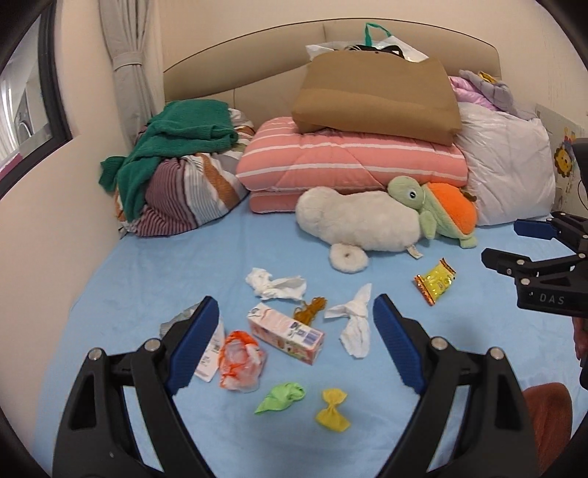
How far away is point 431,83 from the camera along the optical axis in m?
0.414

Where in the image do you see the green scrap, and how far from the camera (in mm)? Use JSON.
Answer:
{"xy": [280, 396], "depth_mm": 256}

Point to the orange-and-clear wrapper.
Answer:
(241, 361)

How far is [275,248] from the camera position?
528 mm

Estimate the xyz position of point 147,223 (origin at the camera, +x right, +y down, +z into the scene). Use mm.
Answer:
(-484, -53, 624)

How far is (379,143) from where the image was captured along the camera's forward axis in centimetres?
47.6

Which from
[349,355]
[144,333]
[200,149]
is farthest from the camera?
[200,149]

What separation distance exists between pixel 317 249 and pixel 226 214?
339mm

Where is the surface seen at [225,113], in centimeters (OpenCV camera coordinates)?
(-26.7, -47.3, 72.8)

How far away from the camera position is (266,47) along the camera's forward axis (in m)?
0.691

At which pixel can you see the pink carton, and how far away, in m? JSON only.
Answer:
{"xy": [286, 332], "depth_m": 0.306}

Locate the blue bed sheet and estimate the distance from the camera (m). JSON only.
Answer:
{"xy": [154, 279], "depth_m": 0.512}

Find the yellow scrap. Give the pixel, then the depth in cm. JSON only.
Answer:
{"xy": [332, 404], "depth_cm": 25.2}

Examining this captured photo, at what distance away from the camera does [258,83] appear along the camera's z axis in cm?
80.7

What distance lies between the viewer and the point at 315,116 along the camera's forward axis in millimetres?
485

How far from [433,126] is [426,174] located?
0.121 meters

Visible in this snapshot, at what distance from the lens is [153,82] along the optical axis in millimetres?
716

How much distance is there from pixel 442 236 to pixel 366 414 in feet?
1.391

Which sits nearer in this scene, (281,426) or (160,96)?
(281,426)

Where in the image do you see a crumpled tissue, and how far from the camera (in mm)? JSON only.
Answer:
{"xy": [353, 324], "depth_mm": 341}

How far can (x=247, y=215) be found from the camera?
0.659m

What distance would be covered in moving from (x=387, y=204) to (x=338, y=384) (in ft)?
1.145
